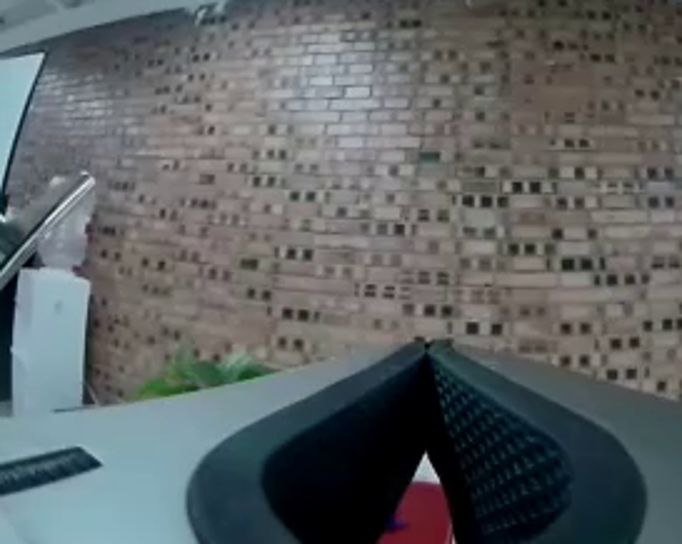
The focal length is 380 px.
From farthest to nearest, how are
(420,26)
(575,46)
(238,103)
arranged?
(238,103)
(420,26)
(575,46)

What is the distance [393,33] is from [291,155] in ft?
2.967

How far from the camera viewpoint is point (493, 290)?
5.382 feet

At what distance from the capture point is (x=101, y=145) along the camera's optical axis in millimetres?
2431

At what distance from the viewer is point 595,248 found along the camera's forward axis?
149.5 centimetres

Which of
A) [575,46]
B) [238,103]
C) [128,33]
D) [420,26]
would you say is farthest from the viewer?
[128,33]

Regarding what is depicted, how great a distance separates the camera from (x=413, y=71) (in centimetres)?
176.1

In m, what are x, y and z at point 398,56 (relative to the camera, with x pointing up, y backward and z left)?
(1.152, -1.791, -0.280)

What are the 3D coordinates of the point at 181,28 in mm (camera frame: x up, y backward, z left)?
(1620, -2287, 1226)

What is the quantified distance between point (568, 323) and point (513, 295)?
28.4 cm

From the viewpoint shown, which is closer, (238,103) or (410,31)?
(410,31)

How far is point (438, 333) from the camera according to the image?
5.640 ft

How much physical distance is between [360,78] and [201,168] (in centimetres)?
105.6

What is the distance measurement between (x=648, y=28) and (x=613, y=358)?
182.0 centimetres

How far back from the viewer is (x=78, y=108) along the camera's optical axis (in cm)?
256.4

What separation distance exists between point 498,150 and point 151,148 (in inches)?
82.03

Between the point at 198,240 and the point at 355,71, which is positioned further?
the point at 198,240

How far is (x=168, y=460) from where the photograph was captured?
0.346ft

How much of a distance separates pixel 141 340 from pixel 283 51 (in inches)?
74.21

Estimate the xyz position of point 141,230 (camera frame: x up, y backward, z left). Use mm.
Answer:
(194, -2255, 1207)

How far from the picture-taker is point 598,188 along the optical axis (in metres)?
1.482

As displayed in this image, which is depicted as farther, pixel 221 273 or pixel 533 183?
pixel 221 273

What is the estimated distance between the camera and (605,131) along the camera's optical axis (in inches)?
57.48
